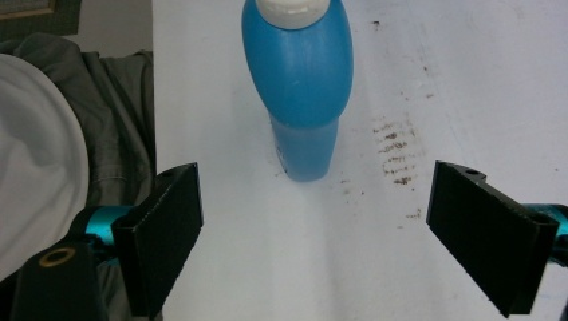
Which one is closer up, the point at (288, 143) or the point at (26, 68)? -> the point at (288, 143)
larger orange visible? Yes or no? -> no
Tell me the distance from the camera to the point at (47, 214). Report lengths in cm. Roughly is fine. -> 27 centimetres
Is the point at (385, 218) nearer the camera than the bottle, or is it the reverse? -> the bottle
